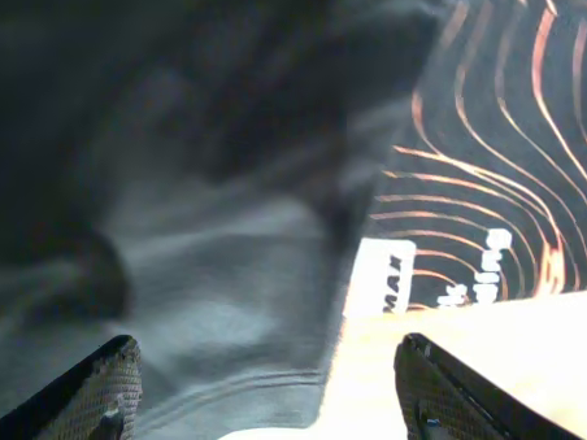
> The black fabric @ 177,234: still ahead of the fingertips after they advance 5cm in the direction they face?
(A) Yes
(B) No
(B) No
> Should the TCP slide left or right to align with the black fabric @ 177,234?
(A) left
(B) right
(A) left
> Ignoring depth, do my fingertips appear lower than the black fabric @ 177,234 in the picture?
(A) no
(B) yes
(B) yes
